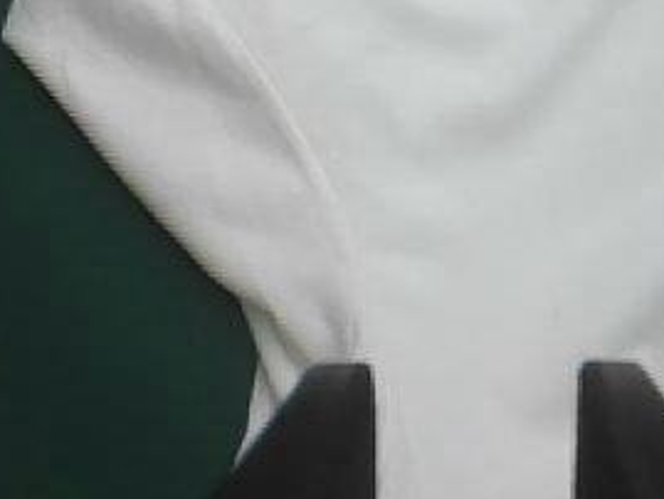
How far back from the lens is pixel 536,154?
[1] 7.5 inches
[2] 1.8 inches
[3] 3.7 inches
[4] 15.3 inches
4
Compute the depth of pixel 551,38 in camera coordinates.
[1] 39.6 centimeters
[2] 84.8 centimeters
1
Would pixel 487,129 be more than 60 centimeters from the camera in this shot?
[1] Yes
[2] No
2
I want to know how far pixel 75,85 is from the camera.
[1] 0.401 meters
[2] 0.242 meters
1
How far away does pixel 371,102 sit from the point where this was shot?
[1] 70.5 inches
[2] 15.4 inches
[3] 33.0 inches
2
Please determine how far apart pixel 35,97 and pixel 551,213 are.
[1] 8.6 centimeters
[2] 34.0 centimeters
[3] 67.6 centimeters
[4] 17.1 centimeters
4
